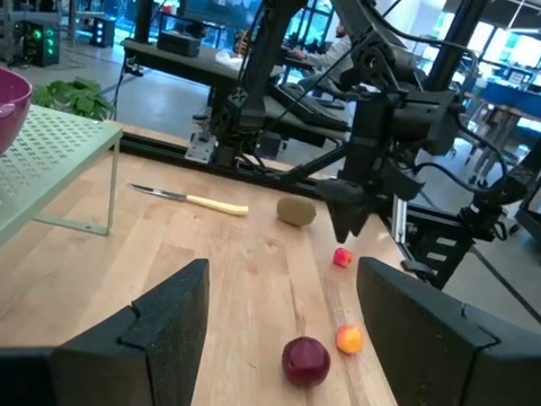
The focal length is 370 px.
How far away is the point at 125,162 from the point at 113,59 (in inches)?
194.76

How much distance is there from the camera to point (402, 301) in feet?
0.26

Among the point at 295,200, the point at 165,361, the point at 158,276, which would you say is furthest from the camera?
the point at 295,200

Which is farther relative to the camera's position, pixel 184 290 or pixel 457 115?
pixel 457 115

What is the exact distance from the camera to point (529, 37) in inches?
177.77

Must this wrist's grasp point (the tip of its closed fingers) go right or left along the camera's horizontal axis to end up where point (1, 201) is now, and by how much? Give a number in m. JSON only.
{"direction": "left", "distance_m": 0.191}

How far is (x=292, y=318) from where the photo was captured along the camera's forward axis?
0.45 metres

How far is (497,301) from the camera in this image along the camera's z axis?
2528 millimetres

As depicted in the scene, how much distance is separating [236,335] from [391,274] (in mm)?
342

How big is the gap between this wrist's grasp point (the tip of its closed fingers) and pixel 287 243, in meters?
0.51

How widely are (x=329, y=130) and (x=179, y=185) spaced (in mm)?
648

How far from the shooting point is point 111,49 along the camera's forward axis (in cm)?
511.2

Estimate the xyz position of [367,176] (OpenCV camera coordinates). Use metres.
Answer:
(0.134, -0.037, 0.515)

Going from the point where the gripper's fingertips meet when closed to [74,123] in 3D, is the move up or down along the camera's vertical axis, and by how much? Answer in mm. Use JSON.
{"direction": "up", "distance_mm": 111}

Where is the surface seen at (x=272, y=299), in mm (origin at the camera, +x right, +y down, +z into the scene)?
(1, 125, 474)

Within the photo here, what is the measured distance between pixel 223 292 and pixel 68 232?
8.78 inches

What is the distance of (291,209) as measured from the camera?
0.67 metres

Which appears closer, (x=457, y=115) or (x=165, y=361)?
(x=165, y=361)

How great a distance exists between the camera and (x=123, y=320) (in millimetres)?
66

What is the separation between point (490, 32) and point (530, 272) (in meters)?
3.16

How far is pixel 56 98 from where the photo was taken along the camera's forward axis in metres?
0.60

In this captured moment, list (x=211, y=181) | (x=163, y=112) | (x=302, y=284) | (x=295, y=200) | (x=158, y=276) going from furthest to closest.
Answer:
(x=163, y=112) → (x=211, y=181) → (x=295, y=200) → (x=302, y=284) → (x=158, y=276)

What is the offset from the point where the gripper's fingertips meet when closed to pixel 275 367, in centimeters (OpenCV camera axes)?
(0.2, 15.1, 26.9)

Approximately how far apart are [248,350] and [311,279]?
0.583ft

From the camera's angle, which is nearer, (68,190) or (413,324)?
(413,324)

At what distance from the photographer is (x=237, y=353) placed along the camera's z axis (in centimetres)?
38.0

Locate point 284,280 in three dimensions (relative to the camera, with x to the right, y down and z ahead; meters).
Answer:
(0.019, 0.109, 0.517)
